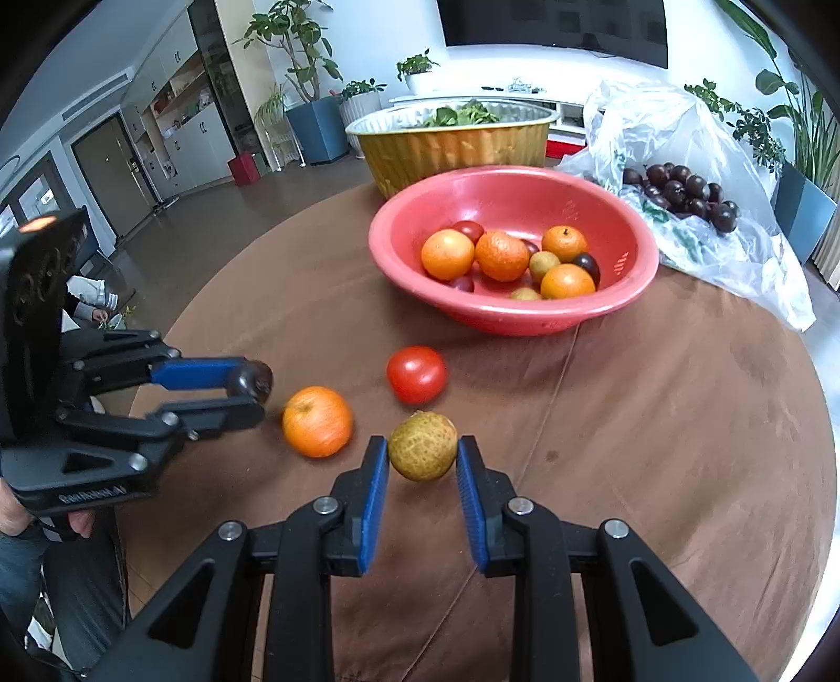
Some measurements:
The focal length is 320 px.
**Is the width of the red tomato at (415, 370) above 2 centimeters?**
Yes.

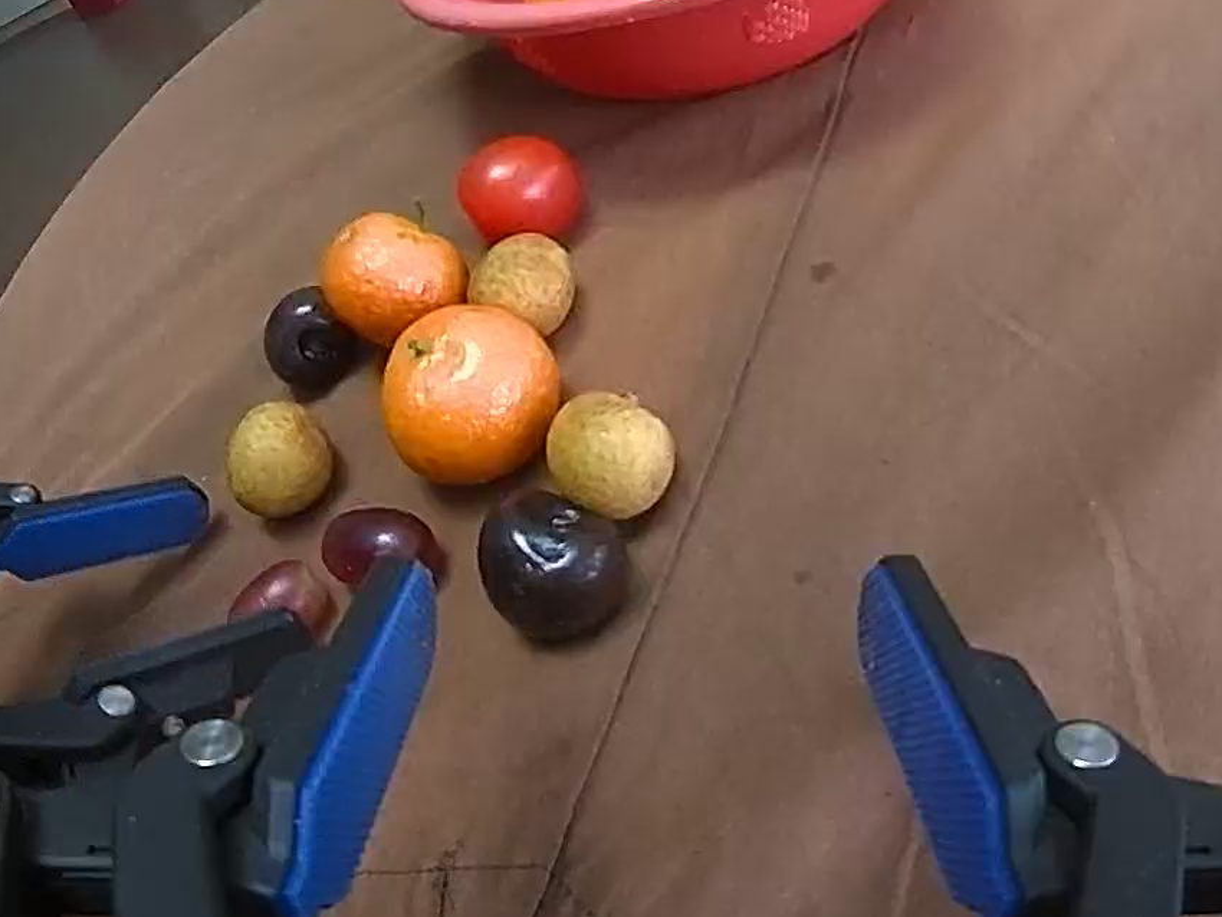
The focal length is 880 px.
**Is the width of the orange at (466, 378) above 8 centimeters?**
No.

